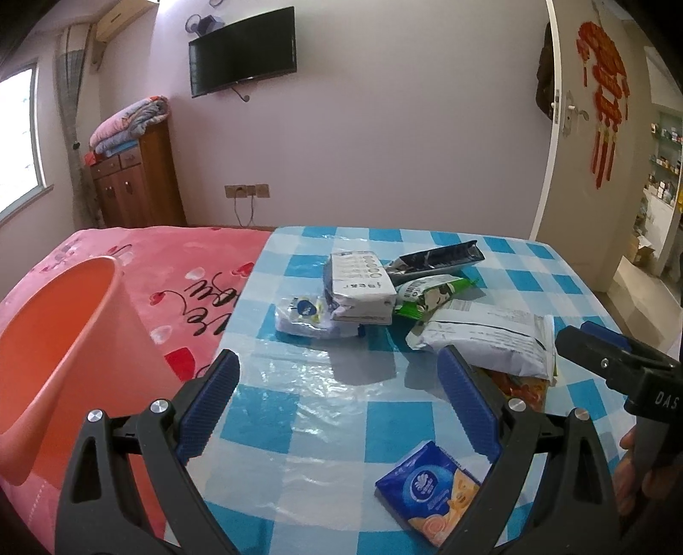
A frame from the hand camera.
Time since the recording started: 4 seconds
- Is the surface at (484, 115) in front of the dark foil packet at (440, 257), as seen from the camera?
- no
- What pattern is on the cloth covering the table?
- Checked
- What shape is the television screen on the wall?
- A flat rectangle
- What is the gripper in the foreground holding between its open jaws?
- The gripper isn't holding anything.
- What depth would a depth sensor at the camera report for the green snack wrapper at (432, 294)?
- about 246 millimetres
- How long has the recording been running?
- The recording has been running for 4 seconds.
